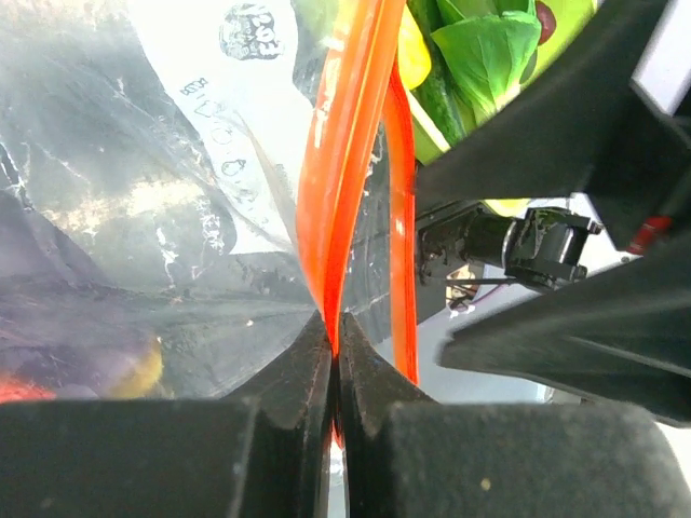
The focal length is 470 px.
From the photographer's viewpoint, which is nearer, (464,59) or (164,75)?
(164,75)

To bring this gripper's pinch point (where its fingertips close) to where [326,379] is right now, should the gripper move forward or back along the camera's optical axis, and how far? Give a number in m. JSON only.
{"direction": "back", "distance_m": 0.055}

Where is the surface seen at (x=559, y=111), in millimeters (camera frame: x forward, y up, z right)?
(178, 56, 82)

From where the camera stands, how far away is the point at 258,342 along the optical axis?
392mm

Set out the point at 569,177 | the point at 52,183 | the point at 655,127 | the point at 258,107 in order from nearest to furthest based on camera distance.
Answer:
1. the point at 655,127
2. the point at 569,177
3. the point at 52,183
4. the point at 258,107

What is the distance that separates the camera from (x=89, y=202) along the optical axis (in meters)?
0.279

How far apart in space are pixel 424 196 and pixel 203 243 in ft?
0.640

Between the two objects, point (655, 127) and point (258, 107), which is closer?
point (655, 127)

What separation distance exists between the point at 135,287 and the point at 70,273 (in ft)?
0.142

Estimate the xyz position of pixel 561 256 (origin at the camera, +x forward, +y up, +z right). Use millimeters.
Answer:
(463, 3, 215)

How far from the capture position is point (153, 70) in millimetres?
288

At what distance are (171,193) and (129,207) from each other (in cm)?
3.0

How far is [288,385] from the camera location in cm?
8.5

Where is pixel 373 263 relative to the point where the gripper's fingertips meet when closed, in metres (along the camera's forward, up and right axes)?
(0.312, 0.014, 0.031)

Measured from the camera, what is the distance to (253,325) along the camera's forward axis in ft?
1.263

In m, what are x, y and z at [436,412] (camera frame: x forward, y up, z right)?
(0.033, -0.011, 0.007)

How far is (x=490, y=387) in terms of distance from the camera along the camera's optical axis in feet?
2.439

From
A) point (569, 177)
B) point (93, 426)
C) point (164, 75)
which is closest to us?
point (93, 426)

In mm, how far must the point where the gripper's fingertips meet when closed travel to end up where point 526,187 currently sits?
112

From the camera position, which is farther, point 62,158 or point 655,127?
point 62,158

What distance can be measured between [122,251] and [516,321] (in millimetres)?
258

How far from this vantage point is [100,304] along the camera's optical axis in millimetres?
297

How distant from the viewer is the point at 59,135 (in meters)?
0.260

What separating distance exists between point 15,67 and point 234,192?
0.496 ft

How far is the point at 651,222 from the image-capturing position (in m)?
0.171

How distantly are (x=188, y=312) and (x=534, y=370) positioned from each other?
26.7cm

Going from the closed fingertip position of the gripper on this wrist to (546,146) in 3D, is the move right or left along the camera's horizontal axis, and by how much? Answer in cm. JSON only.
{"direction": "right", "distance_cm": 8.5}
